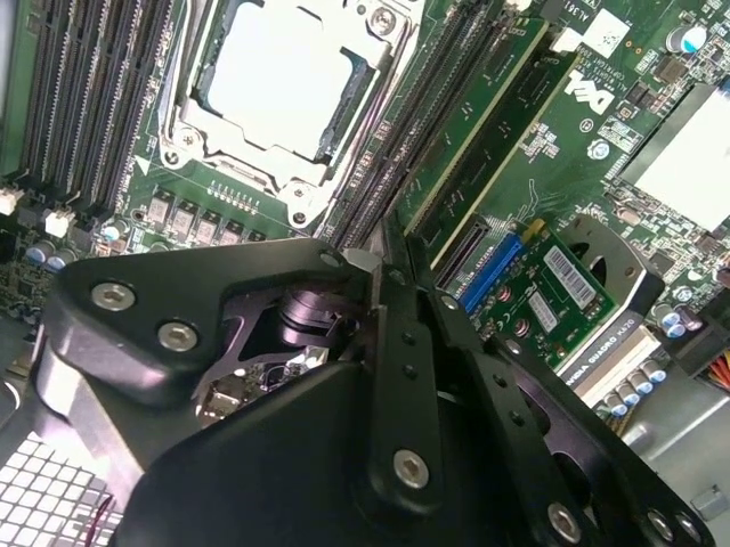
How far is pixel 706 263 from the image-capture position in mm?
204

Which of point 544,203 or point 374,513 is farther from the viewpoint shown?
point 544,203

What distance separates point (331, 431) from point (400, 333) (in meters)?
0.03

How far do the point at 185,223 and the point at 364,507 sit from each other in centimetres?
15.6

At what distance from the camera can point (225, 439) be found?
0.209ft

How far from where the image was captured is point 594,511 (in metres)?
0.09

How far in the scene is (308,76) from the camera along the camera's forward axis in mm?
159

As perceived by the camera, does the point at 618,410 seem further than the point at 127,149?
Yes

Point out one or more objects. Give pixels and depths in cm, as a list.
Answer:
- CPU socket [286, 80]: 15.9 cm

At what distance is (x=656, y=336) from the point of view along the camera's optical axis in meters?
0.22

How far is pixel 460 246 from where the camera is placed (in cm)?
19.3

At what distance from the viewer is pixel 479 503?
7.1 cm

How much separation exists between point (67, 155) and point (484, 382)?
17.9 centimetres

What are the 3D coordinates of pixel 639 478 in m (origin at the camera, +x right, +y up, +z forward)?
(0.055, -0.041, 0.089)

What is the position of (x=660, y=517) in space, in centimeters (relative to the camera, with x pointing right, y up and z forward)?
(5.3, -4.5, 8.0)

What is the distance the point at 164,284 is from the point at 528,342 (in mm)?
124

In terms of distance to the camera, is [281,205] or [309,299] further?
[281,205]

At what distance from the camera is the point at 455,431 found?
8.6 centimetres
